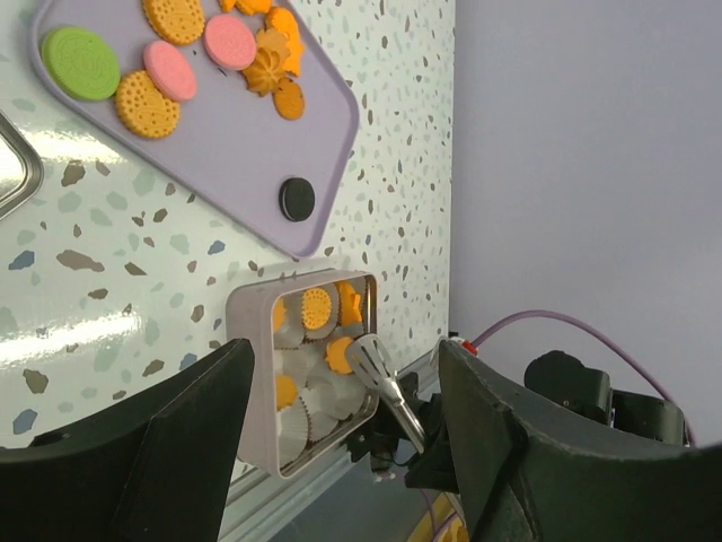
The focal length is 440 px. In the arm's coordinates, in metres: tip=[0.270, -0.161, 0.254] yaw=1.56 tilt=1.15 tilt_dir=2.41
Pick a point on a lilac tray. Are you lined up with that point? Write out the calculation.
Lilac tray: at (231, 149)
Going straight down, the gripper lands at: (37, 291)
Offset right in the image ~ 0.155 m
Offset up in the image ~ 0.114 m
Image right, in the arm's axes = (cos(yaw), sin(yaw)) = (cos(1.56), sin(1.56)) = (0.011, 1.000)
Image up, in the arm's axes = (-sin(yaw), cos(yaw)) = (-1.000, 0.011)
Move = offset right * image right + offset up * image up = 0.155 * (0.011, 1.000) + 0.114 * (-1.000, 0.011) = (-0.112, 0.156) m
Goal = tip + move = (0.270, -0.161) + (-0.112, 0.156) = (0.158, -0.005) m
Distance to move = sqrt((-0.112)**2 + 0.156**2) = 0.192 m
Lined up (within 0.02 m)? 0.192 >= 0.02, so no
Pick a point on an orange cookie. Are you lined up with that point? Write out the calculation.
Orange cookie: at (289, 102)
Going straight down, the gripper lands at: (37, 291)
Offset right in the image ~ 0.223 m
Offset up in the image ~ 0.171 m
Image right, in the arm's axes = (cos(yaw), sin(yaw)) = (cos(1.56), sin(1.56)) = (0.011, 1.000)
Image up, in the arm's axes = (-sin(yaw), cos(yaw)) = (-1.000, 0.011)
Move = offset right * image right + offset up * image up = 0.223 * (0.011, 1.000) + 0.171 * (-1.000, 0.011) = (-0.169, 0.225) m
Goal = tip + move = (0.270, -0.161) + (-0.169, 0.225) = (0.101, 0.064) m
Distance to move = sqrt((-0.169)**2 + 0.225**2) = 0.281 m
Lined up (within 0.02 m)? 0.281 >= 0.02, so no
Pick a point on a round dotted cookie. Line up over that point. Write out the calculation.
Round dotted cookie: at (151, 115)
Going straight down, the gripper lands at: (37, 291)
Offset right in the image ~ 0.073 m
Offset up in the image ~ 0.124 m
Image right, in the arm's axes = (cos(yaw), sin(yaw)) = (cos(1.56), sin(1.56)) = (0.011, 1.000)
Image up, in the arm's axes = (-sin(yaw), cos(yaw)) = (-1.000, 0.011)
Move = offset right * image right + offset up * image up = 0.073 * (0.011, 1.000) + 0.124 * (-1.000, 0.011) = (-0.123, 0.074) m
Goal = tip + move = (0.270, -0.161) + (-0.123, 0.074) = (0.147, -0.087) m
Distance to move = sqrt((-0.123)**2 + 0.074**2) = 0.144 m
Lined up before moving (within 0.02 m)? 0.144 >= 0.02, so no
